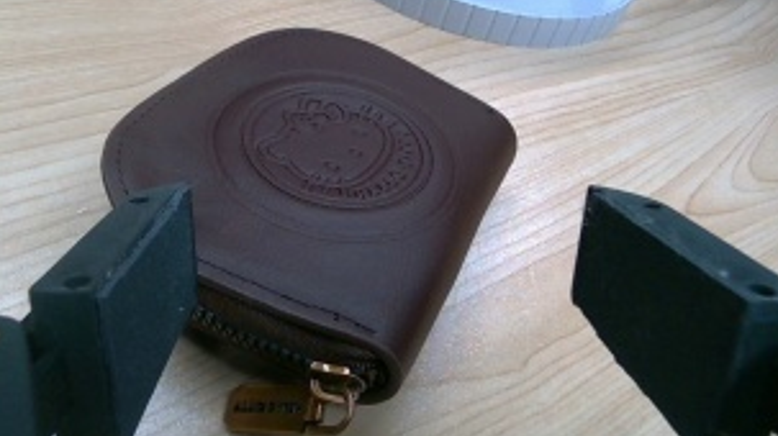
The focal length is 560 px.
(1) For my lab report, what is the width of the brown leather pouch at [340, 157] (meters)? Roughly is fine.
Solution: 0.09 meters
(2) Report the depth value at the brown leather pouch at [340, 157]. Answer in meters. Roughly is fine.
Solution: 0.14 meters
